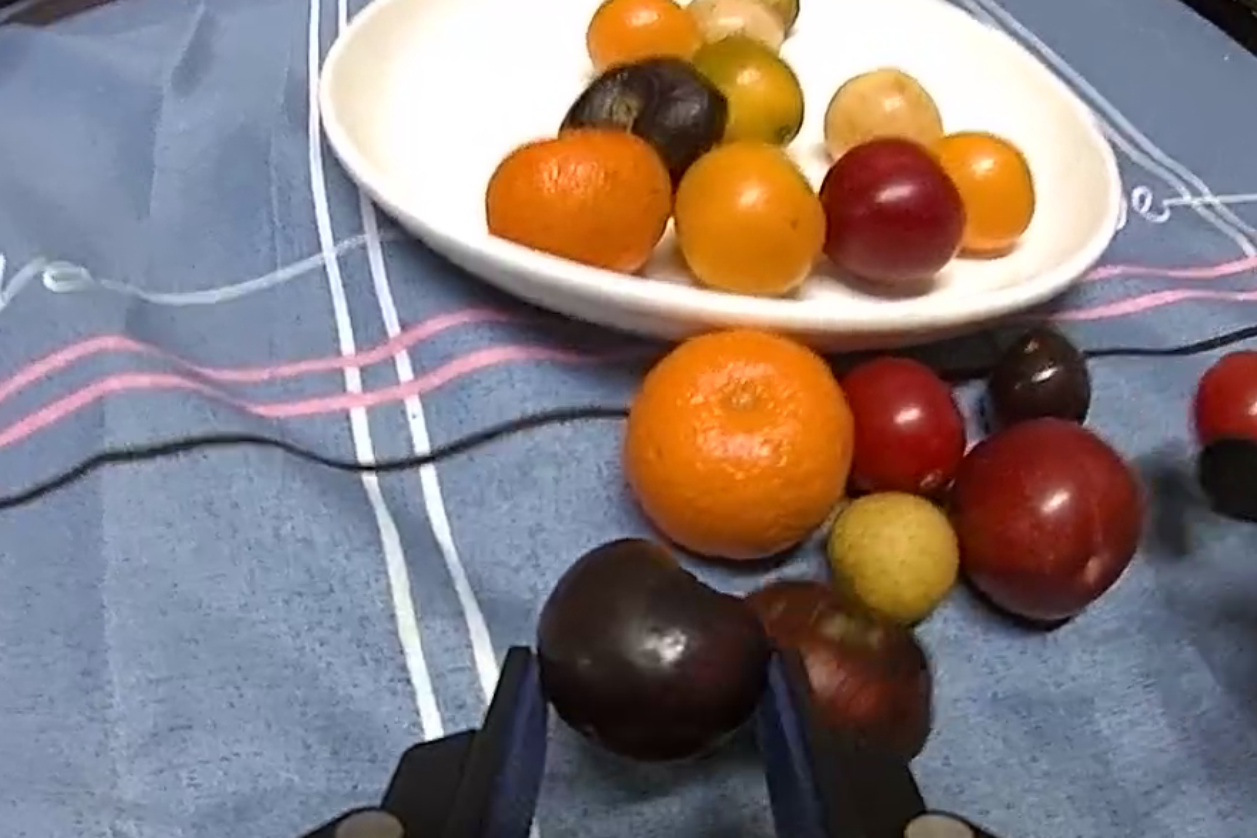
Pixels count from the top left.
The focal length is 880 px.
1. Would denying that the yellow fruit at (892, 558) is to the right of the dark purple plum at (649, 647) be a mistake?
Yes.
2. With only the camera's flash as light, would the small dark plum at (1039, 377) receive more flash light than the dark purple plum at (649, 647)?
No.
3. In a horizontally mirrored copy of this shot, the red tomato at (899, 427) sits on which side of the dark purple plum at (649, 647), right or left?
Left.
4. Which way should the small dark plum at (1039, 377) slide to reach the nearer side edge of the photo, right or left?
Right.
